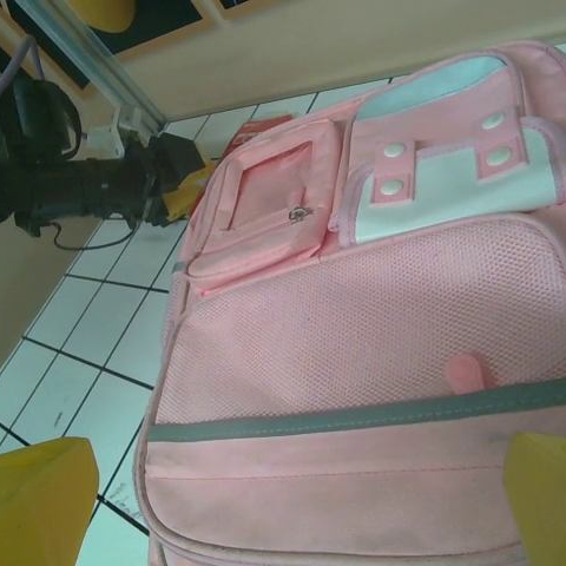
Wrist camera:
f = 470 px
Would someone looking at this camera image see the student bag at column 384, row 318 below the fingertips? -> no
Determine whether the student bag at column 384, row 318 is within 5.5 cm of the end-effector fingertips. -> no
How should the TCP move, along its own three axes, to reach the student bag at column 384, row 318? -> right: 4.3 cm, down: 4.0 cm and forward: 12.4 cm
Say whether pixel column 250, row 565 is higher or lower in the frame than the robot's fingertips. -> lower
